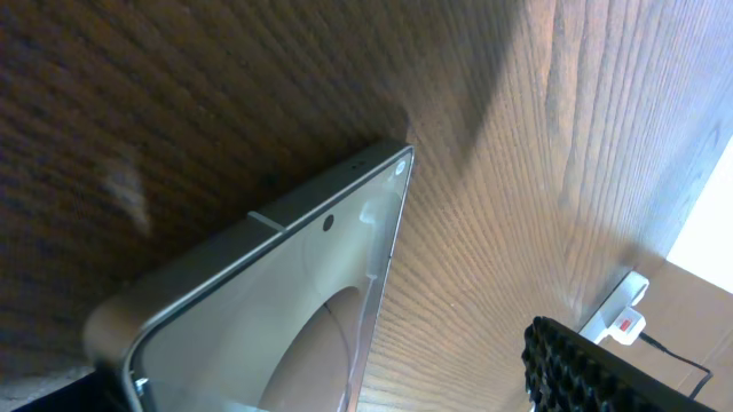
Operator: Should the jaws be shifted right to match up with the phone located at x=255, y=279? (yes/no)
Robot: no
